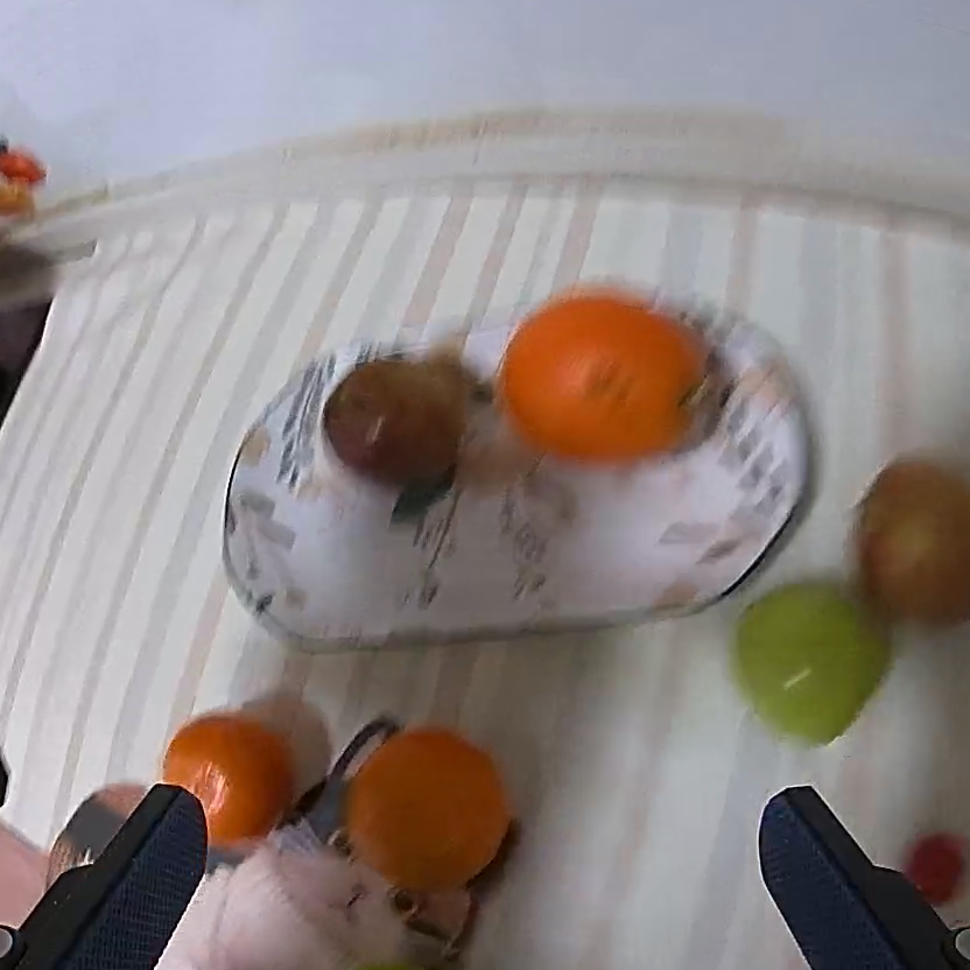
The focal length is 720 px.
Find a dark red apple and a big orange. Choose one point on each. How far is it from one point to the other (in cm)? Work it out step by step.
Dark red apple: at (393, 414), depth ≈ 29.8 cm
Big orange: at (603, 375), depth ≈ 25.9 cm
Difference in the image plane ≈ 8.3 cm
Depth difference = 29.8 − 25.9 = 3.9 cm
Straight-line distance = √(difference in the image plane² + depth difference²) = √(8.3² + 3.9²) = 9.2 cm
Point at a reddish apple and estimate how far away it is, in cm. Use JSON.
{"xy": [930, 541], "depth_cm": 22.4}
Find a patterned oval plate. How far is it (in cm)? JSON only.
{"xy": [296, 546], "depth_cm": 35.6}
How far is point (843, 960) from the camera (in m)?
0.076
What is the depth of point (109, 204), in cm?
47.9
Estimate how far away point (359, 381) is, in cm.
30.5
